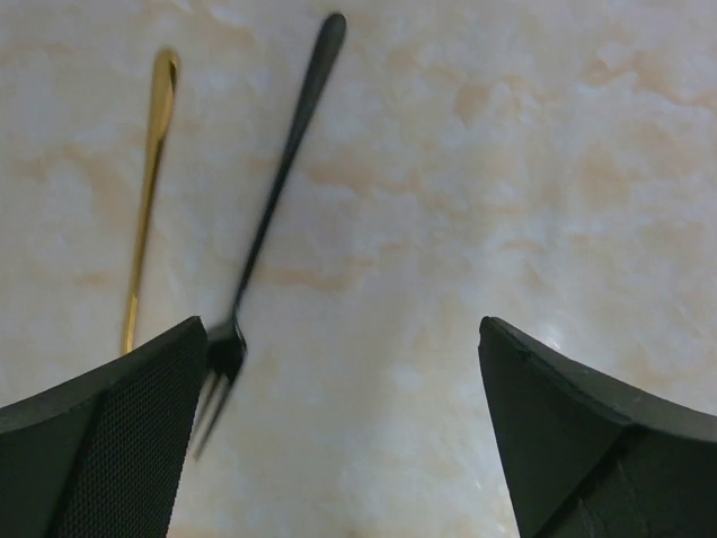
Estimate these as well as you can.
To be level with the thin gold utensil at (167, 59), the gripper must still advance 0.138 m.
Counting only the direction the gripper points, the black fork is ahead of the jaw tips by 0.044 m.
To grasp the thin gold utensil at (167, 59), the jaws have to slide left.
With the gripper as reference, the black fork sits to the left.
